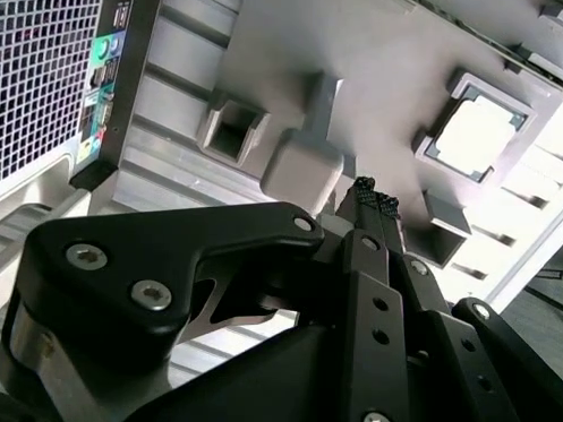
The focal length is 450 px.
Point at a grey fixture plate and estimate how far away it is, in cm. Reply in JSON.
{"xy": [306, 23], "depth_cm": 28.5}
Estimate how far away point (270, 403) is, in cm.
6.7
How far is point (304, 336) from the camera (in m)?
0.08
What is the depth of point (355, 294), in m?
0.09
